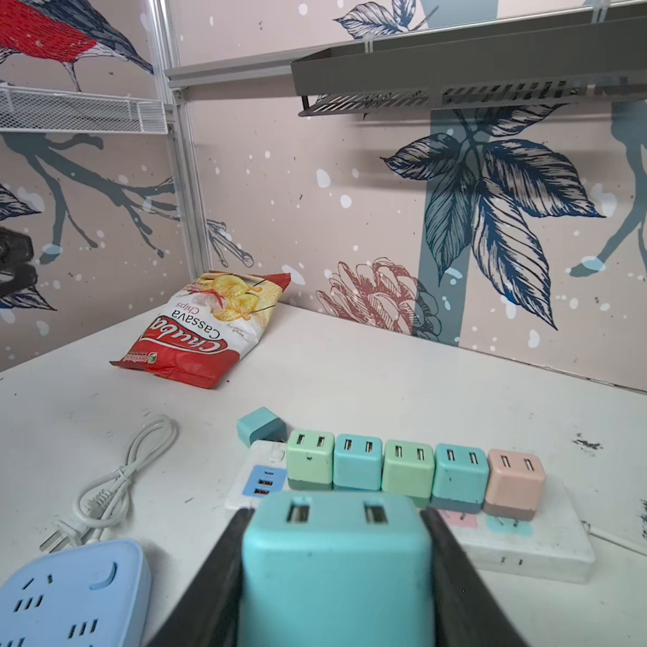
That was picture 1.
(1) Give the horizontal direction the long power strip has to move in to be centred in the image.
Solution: Left.
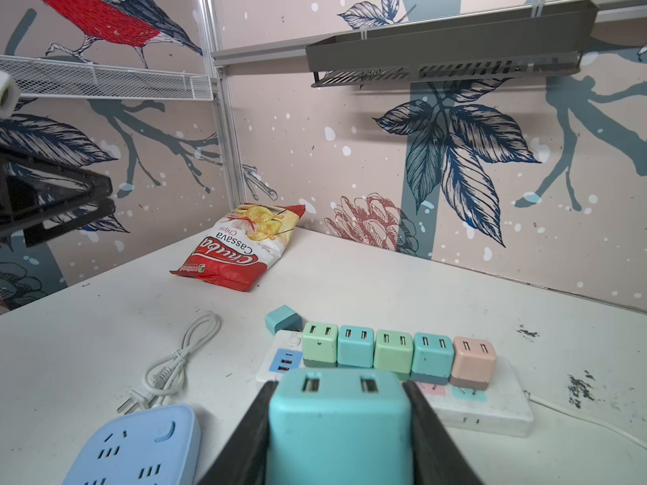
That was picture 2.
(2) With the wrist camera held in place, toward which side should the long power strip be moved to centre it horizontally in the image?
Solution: Left.
